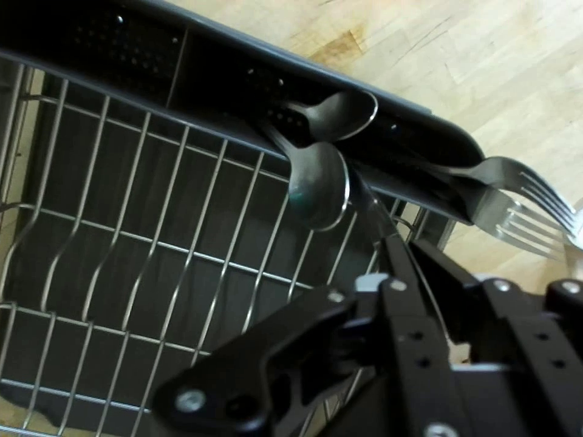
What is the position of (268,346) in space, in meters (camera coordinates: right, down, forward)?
(-0.005, 0.029, 0.100)

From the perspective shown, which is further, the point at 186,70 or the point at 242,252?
the point at 242,252

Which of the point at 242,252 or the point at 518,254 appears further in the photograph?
the point at 518,254

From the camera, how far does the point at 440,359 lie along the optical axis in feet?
0.285

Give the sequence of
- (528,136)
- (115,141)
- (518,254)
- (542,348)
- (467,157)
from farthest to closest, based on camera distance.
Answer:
(518,254) > (528,136) > (115,141) > (467,157) > (542,348)

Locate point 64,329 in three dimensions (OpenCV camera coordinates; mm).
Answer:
(-194, 96, 400)

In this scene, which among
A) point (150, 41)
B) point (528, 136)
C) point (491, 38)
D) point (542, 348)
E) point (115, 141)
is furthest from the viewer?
point (528, 136)

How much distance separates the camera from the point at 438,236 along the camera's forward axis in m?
0.318

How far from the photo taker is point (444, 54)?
1.298 feet

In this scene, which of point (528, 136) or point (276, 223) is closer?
point (276, 223)

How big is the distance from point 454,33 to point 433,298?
13.24 inches

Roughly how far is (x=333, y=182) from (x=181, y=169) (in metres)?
0.200

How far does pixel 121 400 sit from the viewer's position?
0.422 meters

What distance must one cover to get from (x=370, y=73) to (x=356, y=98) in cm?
18.4

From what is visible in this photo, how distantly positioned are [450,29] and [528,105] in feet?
0.349

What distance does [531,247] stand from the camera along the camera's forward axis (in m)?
0.262

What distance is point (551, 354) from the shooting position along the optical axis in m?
0.085

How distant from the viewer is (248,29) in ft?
1.263

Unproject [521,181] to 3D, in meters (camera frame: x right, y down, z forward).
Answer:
(0.126, -0.021, 0.236)

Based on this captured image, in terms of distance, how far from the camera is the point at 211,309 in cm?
38.0

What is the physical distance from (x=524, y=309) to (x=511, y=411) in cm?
3.6

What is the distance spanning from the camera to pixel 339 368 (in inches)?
4.78

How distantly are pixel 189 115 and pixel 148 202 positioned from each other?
0.436ft
